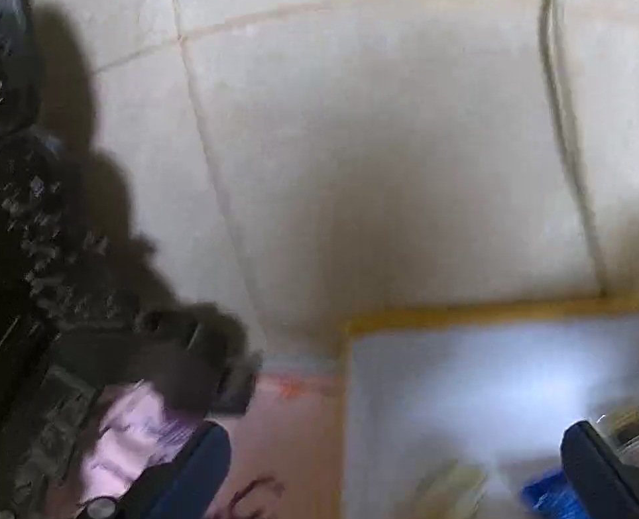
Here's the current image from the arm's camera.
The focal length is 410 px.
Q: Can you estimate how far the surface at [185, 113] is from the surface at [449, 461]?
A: ~13.5in
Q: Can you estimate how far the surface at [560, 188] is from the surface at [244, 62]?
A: ~9.8in
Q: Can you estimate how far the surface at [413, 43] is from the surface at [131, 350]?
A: ~13.0in
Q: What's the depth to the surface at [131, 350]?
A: ~13.2in
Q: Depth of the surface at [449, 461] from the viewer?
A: ~11.2in
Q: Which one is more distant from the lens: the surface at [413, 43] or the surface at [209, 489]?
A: the surface at [413, 43]
